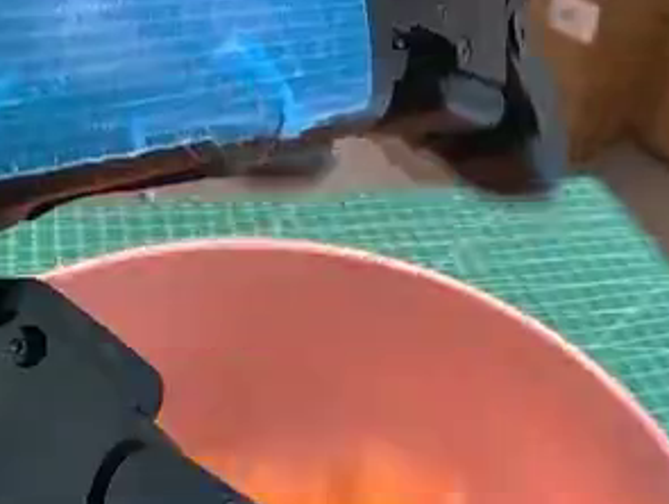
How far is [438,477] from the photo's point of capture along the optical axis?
25.8cm

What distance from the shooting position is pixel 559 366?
9.35 inches

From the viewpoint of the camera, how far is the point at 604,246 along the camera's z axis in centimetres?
43.4

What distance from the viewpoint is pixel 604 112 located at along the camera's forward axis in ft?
5.978

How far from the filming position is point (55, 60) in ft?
0.227

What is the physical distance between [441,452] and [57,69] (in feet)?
0.688

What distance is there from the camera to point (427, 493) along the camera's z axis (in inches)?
10.12

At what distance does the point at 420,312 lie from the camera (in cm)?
25.5

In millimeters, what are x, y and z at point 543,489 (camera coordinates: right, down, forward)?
(57, 65, 239)

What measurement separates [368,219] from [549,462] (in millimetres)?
212

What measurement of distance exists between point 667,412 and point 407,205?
6.42 inches

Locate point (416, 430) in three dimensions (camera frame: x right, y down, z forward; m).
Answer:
(0.024, 0.053, 0.262)

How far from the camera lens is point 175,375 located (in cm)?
25.6

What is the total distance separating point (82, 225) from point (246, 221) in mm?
74

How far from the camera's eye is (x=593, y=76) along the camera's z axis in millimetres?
1736

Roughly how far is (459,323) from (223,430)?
3.04 inches

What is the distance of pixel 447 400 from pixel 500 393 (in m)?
0.017

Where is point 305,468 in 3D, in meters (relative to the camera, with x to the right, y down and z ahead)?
(-0.009, 0.066, 0.269)
